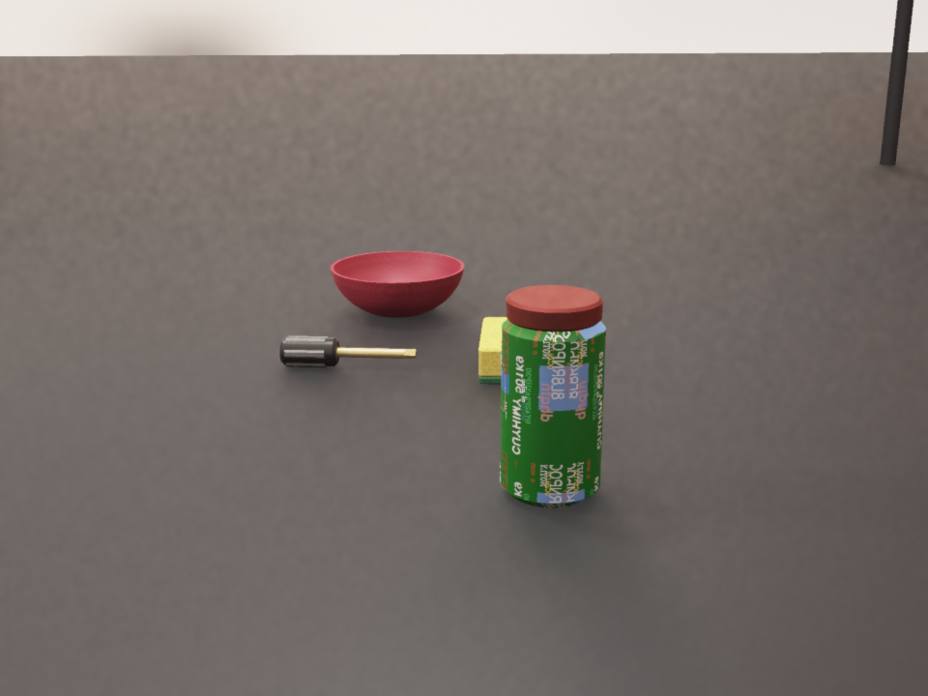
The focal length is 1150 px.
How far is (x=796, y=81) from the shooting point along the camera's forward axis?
3.86 meters

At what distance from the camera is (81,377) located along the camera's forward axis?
39.55 inches

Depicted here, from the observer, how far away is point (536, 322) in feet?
2.35

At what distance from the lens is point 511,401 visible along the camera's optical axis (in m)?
0.74

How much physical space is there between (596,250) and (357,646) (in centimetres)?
94.0

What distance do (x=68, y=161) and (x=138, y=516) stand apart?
162.0 cm

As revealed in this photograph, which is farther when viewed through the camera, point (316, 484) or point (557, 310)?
point (316, 484)

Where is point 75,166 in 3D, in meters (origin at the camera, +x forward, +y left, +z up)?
(2.139, 0.724, 0.338)

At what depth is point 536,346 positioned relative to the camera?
717 mm

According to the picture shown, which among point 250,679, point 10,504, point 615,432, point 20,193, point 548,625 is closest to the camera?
point 250,679

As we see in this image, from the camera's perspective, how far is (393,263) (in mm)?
1258

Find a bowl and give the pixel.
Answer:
(397, 271)

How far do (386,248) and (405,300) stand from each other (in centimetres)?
35.2

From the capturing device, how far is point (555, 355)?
716 millimetres

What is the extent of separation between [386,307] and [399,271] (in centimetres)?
11.5

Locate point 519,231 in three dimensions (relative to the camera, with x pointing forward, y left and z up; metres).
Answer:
(1.581, -0.077, 0.160)

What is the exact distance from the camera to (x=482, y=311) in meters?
1.20

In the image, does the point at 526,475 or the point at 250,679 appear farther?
the point at 526,475
